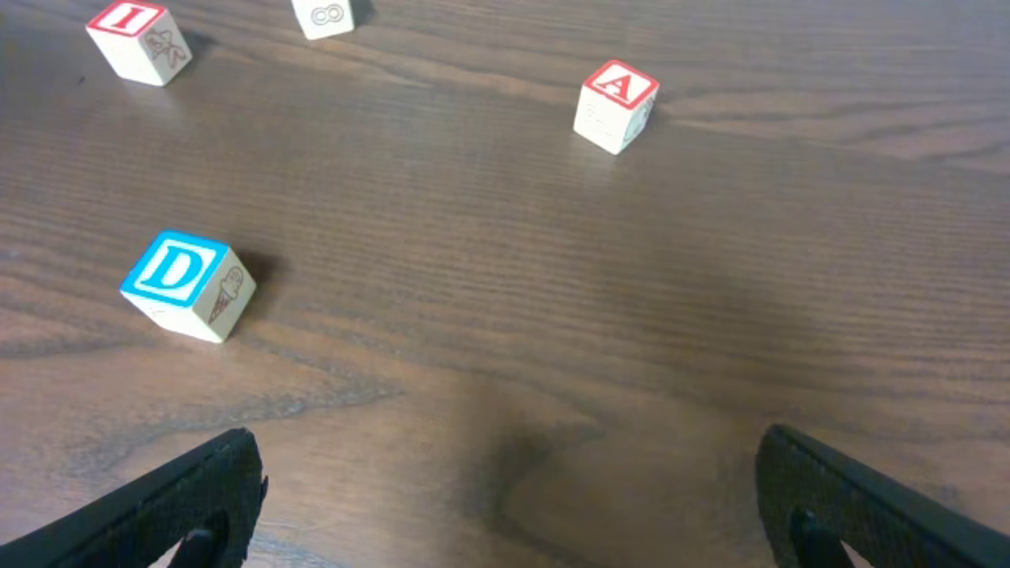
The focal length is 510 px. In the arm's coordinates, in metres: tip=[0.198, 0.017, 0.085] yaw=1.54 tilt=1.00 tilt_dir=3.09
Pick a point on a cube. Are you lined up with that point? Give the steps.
Cube: pixel (187, 284)
Going straight down, the gripper lands at: (490, 536)
Error right in the image ≈ -0.115 m
Error up in the image ≈ 0.078 m
Image right, in the arm's axes = (cos(yaw), sin(yaw)) = (cos(1.54), sin(1.54)) = (0.031, 1.000)
Image up, in the arm's axes = (-sin(yaw), cos(yaw)) = (-1.000, 0.031)
Move = error right × image right + error up × image up = -0.115 × (0.031, 1.000) + 0.078 × (-1.000, 0.031) = (-0.082, -0.113) m
New position = tip + move = (0.198, 0.017) + (-0.082, -0.113) = (0.116, -0.096) m
Distance to move = √((-0.082)² + (-0.113)²) = 0.140 m
Lined up (within 0.02 m)? 0.140 ≥ 0.02, so no
